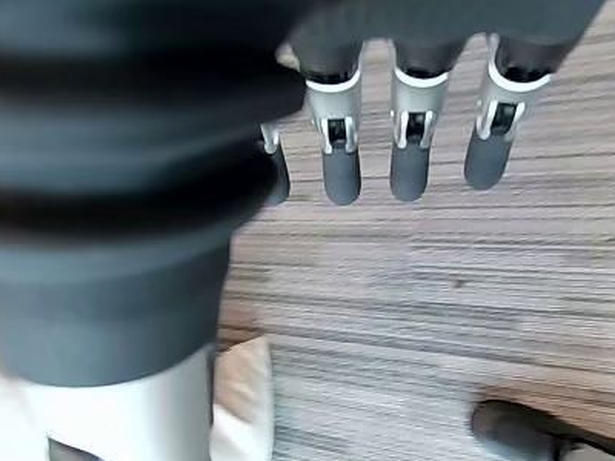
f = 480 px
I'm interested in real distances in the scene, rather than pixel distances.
A straight line from pixel (323, 99) to pixel (242, 295) would be 64.1 centimetres long.
Of pixel (405, 312) and pixel (242, 295), the camera is farther from pixel (242, 295).
Pixel (405, 312) and pixel (592, 440) sit about 25.4 centimetres from each other.
The z-distance from the camera to pixel (609, 175) is 55.8 centimetres.
In this image, the depth of pixel (369, 409) is roughly 62.8 centimetres.
Between pixel (592, 440) and pixel (323, 99), the one closer to the camera is pixel (323, 99).
